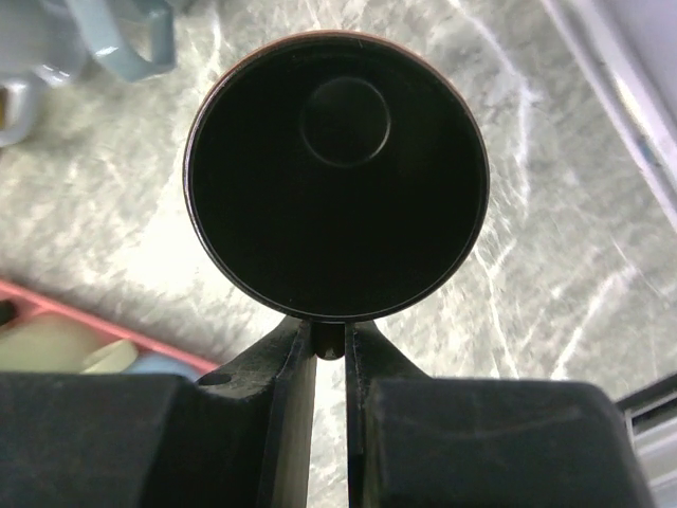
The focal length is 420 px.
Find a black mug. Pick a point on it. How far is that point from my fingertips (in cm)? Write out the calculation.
Where the fingertips would meet: at (331, 303), depth ≈ 14.9 cm
Black mug: at (336, 166), depth ≈ 13.9 cm
Ahead = object depth - fingertip depth = 13.9 - 14.9 = -1.0 cm
Right of the fingertips ≈ 0.2 cm
Down from the fingertips ≈ -4.7 cm
Distance = √(ahead² + right² + down²) = √((-1.0)² + 0.2² + (-4.7)²) = 4.8 cm
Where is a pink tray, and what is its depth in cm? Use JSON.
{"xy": [32, 304], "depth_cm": 31.3}
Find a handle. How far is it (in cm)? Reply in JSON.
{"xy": [24, 90], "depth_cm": 22.6}
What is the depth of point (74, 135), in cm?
27.9
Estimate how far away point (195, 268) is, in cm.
29.7
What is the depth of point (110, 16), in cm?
16.2
